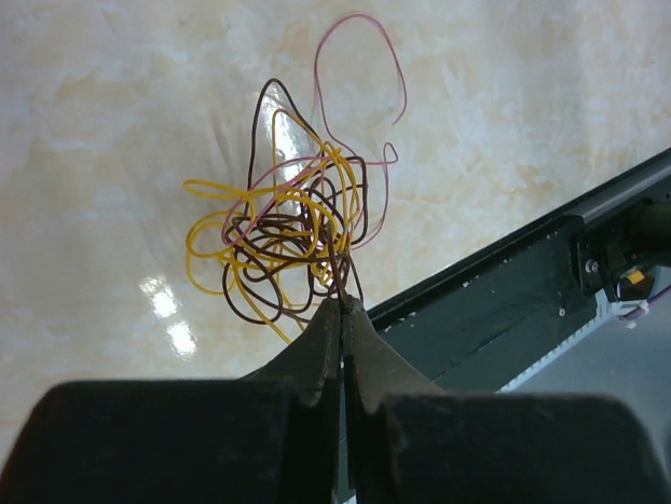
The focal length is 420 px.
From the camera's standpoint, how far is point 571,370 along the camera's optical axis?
1.402ft

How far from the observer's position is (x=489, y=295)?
1.147 feet

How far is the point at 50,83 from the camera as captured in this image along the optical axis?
18.9cm

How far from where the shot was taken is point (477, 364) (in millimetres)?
352

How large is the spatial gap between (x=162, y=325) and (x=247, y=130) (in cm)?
11.8

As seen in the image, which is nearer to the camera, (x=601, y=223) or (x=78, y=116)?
(x=78, y=116)

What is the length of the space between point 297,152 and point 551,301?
0.281 meters

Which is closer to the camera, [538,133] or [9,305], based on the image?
[9,305]

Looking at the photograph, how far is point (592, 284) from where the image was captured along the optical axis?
15.89 inches

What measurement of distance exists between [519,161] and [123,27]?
0.287 meters

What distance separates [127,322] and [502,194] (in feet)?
0.924

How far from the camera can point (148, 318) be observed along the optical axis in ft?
0.751

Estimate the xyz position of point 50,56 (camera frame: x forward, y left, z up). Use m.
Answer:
(0.187, 0.127, 0.087)

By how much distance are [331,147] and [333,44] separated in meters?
0.059

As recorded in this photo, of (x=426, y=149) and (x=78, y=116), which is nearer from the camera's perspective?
(x=78, y=116)

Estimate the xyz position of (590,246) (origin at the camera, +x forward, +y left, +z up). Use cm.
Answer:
(38.9, -23.9, 0.5)

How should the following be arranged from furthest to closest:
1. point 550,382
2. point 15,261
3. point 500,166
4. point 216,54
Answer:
1. point 550,382
2. point 500,166
3. point 216,54
4. point 15,261

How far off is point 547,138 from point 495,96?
7.1 cm

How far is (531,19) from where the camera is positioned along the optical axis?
0.314 metres

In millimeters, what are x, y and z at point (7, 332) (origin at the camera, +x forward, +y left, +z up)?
(200, 156, -39)

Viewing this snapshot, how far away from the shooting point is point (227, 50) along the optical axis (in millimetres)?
221

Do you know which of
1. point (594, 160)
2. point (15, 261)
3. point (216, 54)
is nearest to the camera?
point (15, 261)

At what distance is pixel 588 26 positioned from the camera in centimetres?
34.4
